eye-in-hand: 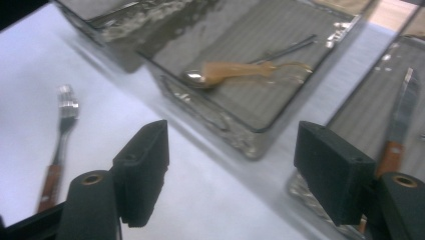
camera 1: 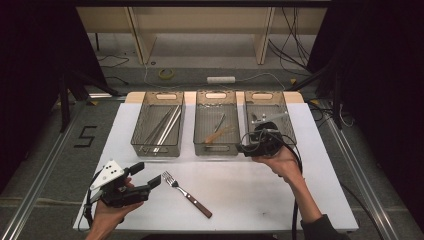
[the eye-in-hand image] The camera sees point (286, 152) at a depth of 0.225 m.
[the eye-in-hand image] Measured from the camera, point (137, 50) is 0.210 m away.
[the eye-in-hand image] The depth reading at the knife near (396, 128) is 0.222 m.
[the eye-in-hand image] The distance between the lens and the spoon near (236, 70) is 0.260 m.
